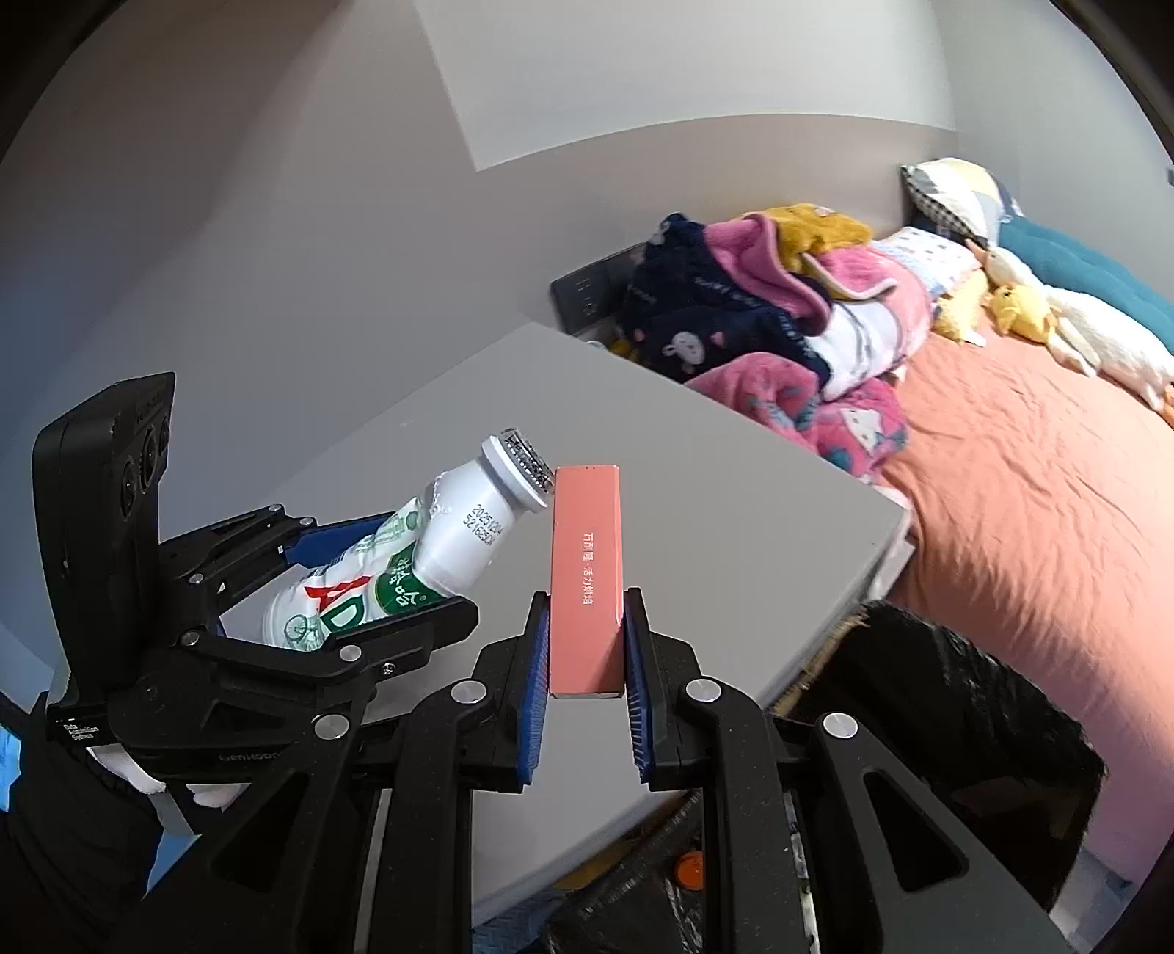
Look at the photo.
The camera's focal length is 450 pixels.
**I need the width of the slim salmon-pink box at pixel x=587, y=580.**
1.9 cm wide.

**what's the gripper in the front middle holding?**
a slim salmon-pink box

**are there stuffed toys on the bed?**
yes, there are

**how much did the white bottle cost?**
i can't tell what the bottle cost from a photo.

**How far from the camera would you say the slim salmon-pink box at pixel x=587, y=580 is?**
I'd estimate 11.4 cm.

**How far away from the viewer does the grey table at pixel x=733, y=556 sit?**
26.5 cm from the camera.

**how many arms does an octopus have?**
an octopus has eight arms.

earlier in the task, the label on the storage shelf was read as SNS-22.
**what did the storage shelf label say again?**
the storage shelf label said SNS-22.

